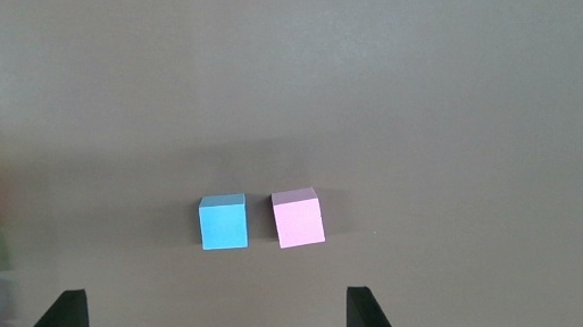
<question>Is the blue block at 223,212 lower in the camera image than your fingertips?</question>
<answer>No</answer>
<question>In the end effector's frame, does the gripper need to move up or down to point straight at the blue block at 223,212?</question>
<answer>Down</answer>
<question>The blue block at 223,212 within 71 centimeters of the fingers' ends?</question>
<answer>Yes</answer>
